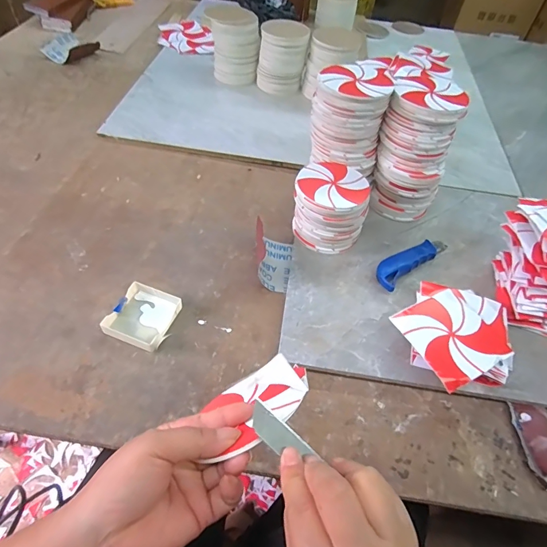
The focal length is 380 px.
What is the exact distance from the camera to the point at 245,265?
1.821 feet

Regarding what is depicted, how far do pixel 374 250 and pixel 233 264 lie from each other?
8.29 inches

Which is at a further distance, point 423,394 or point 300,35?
point 300,35

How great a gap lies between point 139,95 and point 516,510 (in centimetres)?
89.8

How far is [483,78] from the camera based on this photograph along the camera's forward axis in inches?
38.07

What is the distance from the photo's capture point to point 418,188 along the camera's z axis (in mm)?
564

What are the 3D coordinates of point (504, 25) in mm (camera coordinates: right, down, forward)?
(1361, -1459, 2231)

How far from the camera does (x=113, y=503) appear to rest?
0.208 metres

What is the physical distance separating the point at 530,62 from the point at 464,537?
123.0 cm

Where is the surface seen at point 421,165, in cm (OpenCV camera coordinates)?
(21.1, -15.3, 54.1)

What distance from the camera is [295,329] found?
0.469 m

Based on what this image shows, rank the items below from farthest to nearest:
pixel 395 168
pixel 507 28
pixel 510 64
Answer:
pixel 507 28 > pixel 510 64 > pixel 395 168

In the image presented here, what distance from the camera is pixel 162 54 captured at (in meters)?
0.929

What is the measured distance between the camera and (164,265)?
54.2 cm

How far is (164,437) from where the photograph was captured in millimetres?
228

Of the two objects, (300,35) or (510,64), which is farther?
(510,64)

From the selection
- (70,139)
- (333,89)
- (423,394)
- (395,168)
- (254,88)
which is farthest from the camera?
(254,88)

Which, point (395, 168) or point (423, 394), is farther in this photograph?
point (395, 168)

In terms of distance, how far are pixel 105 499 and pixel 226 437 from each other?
75 millimetres

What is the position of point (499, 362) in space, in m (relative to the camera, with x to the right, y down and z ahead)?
(0.256, 0.100, 0.429)

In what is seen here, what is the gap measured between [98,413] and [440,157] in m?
0.543

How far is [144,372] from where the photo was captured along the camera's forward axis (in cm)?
43.9

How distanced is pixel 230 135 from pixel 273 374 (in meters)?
0.586
